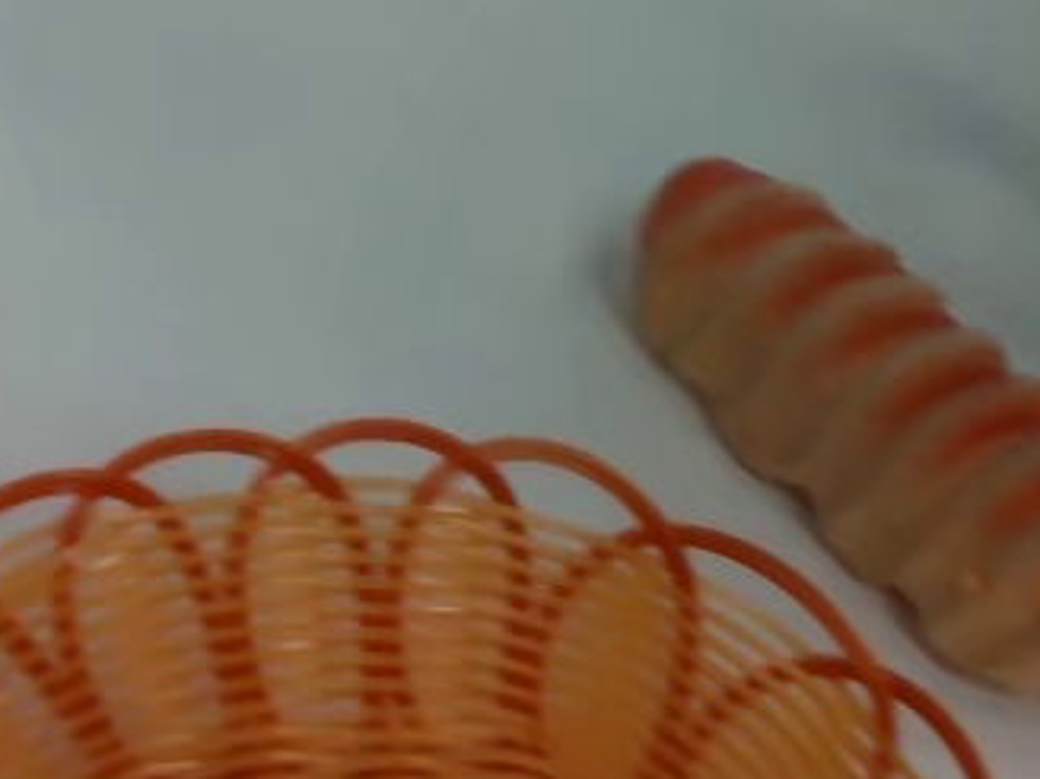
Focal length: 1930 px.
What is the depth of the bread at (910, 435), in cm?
38.3
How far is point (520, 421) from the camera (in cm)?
38.7
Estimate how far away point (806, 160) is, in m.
0.502
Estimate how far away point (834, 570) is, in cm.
38.2
